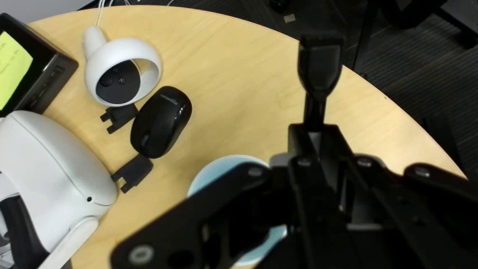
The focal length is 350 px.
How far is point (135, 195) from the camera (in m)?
0.445
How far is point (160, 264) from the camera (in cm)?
8.1
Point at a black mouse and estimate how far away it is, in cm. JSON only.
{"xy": [160, 122], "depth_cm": 42.9}
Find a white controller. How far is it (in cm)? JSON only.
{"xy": [123, 72], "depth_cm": 45.3}
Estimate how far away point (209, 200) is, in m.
0.104
